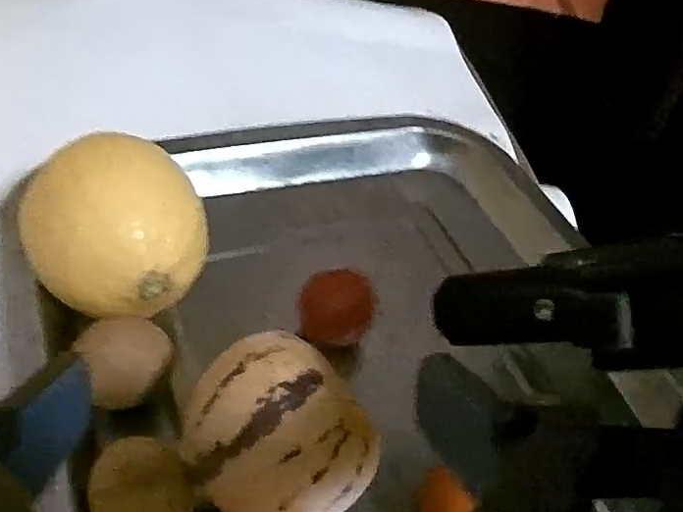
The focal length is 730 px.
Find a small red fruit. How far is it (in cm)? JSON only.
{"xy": [336, 304], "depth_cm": 21.8}
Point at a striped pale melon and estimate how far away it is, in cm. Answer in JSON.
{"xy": [277, 436], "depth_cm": 15.4}
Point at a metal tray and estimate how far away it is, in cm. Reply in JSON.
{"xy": [345, 137], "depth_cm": 29.9}
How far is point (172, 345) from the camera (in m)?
0.203
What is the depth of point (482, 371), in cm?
22.6
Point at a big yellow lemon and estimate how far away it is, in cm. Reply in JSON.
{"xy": [115, 221], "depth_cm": 20.2}
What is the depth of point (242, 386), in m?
0.163
